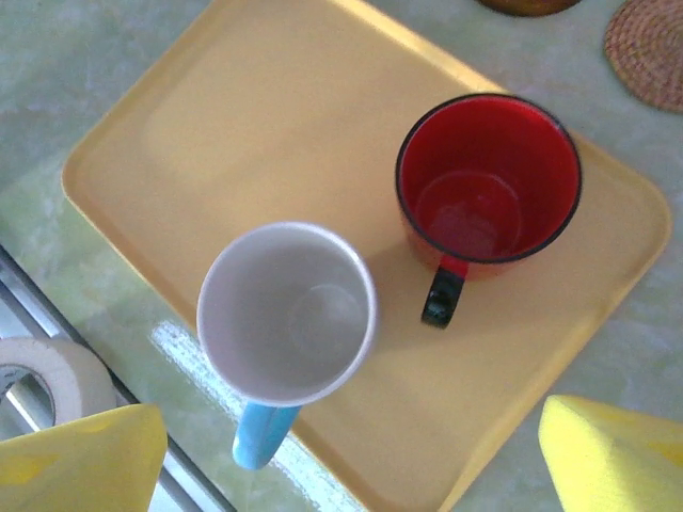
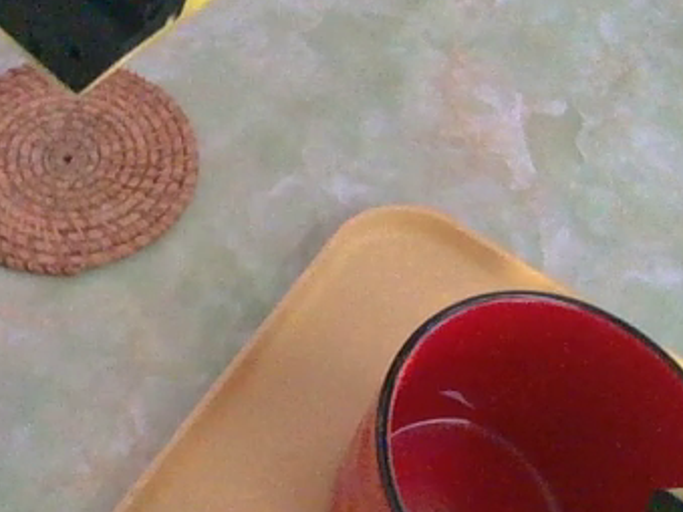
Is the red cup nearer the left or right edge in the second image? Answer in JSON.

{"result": "right"}

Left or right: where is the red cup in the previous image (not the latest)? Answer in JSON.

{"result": "right"}

